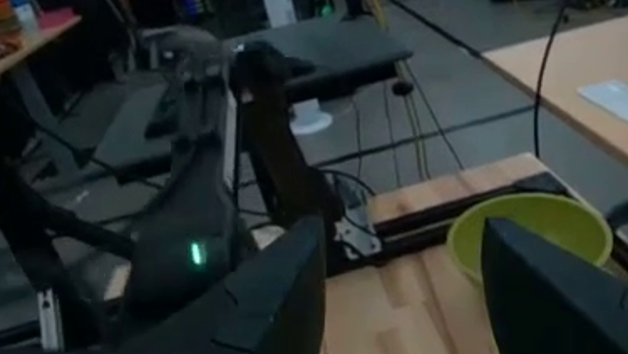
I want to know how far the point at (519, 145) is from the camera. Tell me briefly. Its depth is about 2.57 m.
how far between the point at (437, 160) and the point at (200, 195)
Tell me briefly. It's about 2.37 m.
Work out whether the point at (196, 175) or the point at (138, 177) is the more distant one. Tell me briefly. That would be the point at (138, 177).
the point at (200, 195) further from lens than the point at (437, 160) no
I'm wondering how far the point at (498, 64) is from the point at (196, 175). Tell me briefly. Around 1.06 m, point to point.
